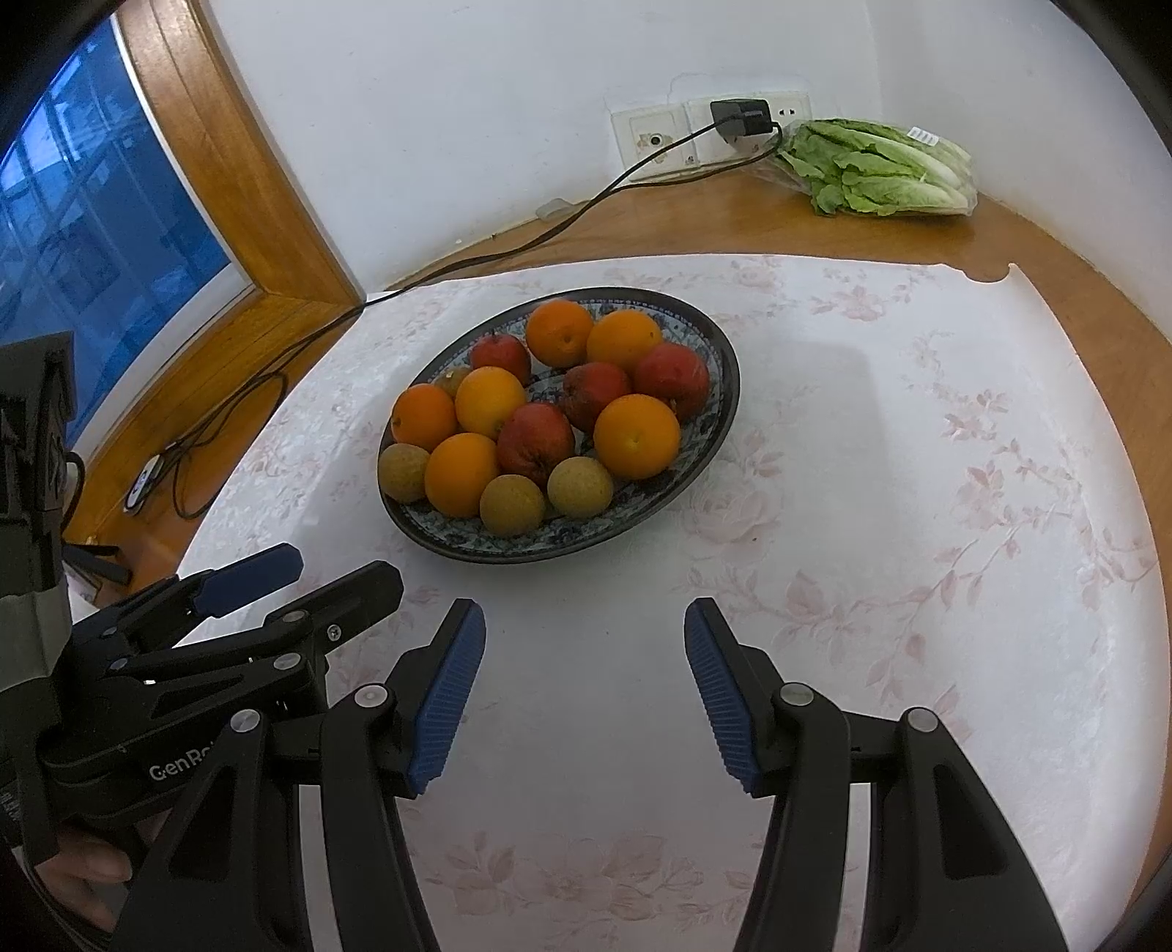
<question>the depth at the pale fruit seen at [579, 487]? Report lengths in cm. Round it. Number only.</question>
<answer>16</answer>
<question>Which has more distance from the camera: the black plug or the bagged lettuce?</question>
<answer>black plug</answer>
